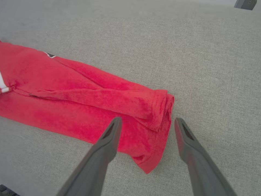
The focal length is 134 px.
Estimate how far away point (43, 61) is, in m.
0.230
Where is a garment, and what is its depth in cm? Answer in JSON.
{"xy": [81, 95], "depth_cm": 19.6}
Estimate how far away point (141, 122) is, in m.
0.179
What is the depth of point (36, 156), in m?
0.210
